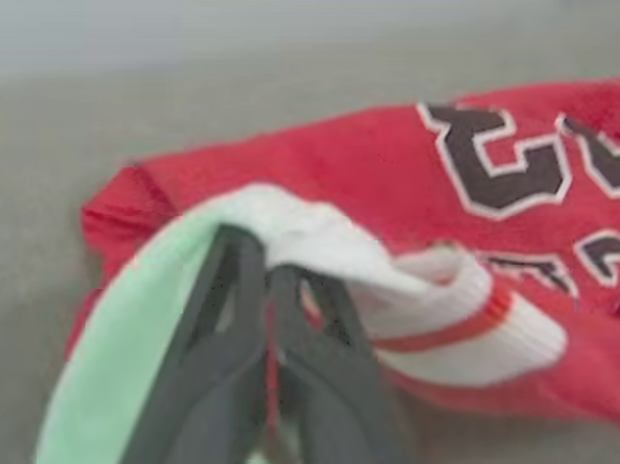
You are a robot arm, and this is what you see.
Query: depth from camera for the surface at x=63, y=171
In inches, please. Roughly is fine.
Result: Close to 12 inches.
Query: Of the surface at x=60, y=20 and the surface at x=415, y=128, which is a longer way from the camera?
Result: The surface at x=60, y=20.
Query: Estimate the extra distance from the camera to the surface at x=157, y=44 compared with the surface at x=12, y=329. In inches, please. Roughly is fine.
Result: Approximately 11 inches.
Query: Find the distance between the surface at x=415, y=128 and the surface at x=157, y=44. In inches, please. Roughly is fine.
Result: Around 12 inches, point to point.
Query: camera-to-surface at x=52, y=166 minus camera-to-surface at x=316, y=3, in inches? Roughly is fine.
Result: -11 inches.
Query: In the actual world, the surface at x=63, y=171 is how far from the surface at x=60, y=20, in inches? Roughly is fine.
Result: Just about 9 inches.
